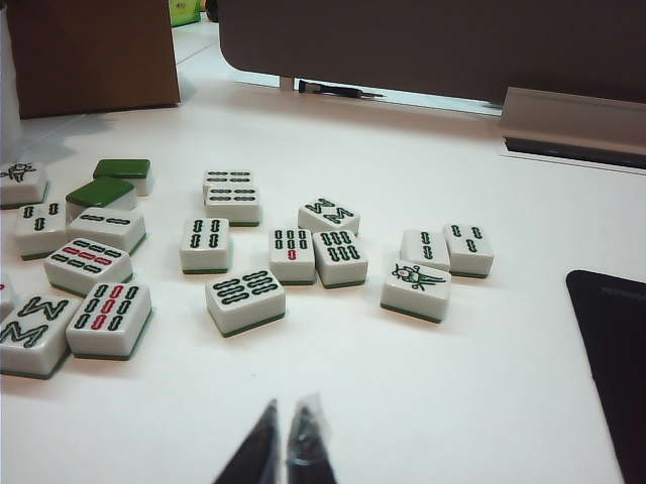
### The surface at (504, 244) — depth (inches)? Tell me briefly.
Seen from the camera, the surface at (504, 244) lies at a depth of 15.9 inches.

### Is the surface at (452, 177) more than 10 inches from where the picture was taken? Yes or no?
Yes

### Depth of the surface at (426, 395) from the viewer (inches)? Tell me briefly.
The distance between the lens and the surface at (426, 395) is 10.4 inches.

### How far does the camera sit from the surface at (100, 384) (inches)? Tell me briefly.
The surface at (100, 384) has a depth from the camera of 10.0 inches.

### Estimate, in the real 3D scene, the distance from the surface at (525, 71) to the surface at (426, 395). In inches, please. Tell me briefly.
Straight-line distance, the surface at (525, 71) to the surface at (426, 395): 21.5 inches.

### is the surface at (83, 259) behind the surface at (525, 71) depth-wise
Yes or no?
No

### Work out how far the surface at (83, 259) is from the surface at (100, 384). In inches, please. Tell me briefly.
The real-world distance between the surface at (83, 259) and the surface at (100, 384) is approximately 3.7 inches.

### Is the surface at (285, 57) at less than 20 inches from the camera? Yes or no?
No

